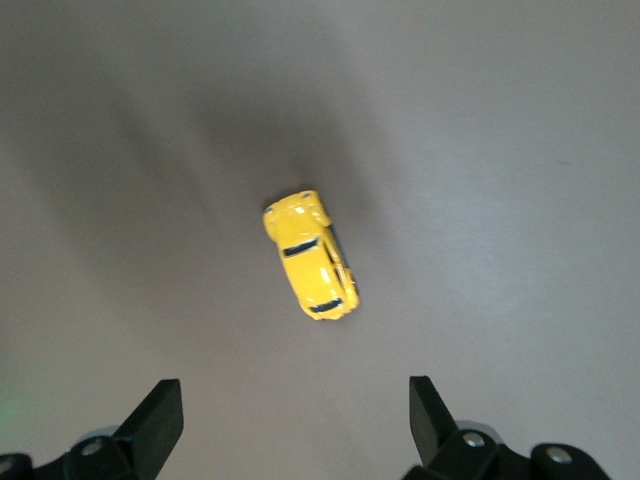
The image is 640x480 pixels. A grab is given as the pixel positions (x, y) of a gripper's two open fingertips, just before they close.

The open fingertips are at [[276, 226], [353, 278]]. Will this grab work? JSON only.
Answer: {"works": false, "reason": "too_narrow"}

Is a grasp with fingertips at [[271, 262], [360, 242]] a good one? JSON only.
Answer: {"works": true}

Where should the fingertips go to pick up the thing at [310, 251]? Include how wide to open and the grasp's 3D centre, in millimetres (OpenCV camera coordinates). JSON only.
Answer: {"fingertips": [[280, 269], [351, 240]], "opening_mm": 62, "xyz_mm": [-6, 11, 307]}

